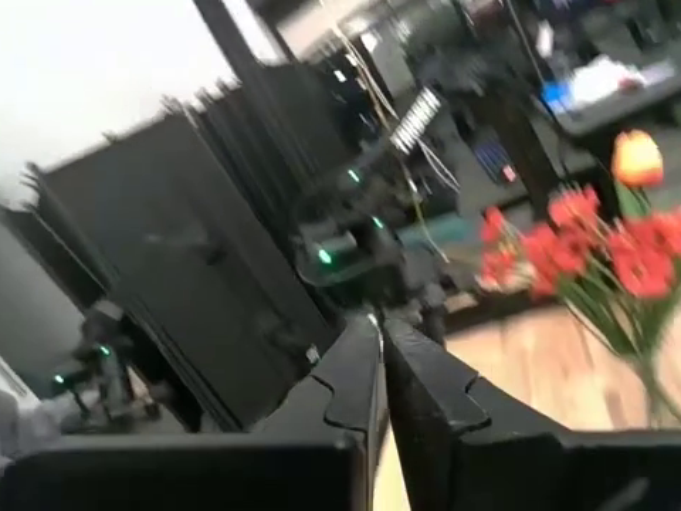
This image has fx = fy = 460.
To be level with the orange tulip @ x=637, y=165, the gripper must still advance 305 mm.
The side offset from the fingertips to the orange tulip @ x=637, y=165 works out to 245 mm to the right.
